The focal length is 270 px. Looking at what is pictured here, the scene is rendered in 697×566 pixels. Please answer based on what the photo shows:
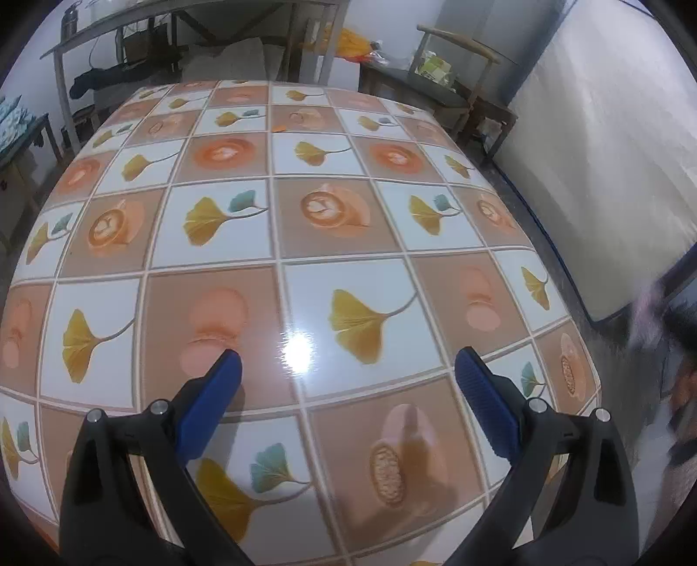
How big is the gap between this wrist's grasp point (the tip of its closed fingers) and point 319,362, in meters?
0.029

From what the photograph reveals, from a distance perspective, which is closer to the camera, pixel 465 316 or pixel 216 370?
pixel 216 370

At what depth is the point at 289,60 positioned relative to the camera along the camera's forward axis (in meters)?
1.085

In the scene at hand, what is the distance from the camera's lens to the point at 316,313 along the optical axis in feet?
0.545

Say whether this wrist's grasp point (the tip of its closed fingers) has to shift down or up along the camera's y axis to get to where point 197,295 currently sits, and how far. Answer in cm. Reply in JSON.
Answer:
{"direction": "up", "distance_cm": 2.3}

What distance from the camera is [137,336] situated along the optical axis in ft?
0.407

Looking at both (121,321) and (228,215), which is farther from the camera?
(228,215)

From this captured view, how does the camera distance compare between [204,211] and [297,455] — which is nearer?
[297,455]

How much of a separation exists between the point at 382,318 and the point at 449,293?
0.210 feet

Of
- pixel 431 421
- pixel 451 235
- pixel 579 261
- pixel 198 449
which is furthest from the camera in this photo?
pixel 579 261

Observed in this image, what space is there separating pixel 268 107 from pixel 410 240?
0.287 meters

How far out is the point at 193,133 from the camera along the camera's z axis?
24.8 centimetres

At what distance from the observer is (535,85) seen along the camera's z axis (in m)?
1.063

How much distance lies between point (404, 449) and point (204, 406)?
112 mm

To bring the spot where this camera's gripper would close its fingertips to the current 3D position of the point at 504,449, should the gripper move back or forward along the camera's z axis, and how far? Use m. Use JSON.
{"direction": "back", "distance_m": 0.070}

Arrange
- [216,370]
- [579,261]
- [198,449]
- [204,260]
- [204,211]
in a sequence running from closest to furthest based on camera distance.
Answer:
[198,449] → [216,370] → [204,260] → [204,211] → [579,261]

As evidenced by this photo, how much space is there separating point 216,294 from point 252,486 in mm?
118

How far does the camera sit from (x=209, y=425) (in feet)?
0.245

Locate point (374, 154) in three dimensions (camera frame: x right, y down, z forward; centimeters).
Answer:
(3.0, -14.5, 29.0)

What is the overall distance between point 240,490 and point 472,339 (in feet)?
0.597

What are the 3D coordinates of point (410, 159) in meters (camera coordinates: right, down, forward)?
(0.076, -0.146, 0.303)

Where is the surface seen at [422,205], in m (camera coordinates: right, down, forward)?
(0.073, -0.072, 0.254)

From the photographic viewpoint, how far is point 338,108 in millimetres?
352

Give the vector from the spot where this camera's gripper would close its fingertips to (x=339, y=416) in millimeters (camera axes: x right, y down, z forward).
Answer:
(-5, 42, 4)

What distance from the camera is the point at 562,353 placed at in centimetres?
19.3

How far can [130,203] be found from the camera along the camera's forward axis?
0.569 ft

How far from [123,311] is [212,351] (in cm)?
7.3
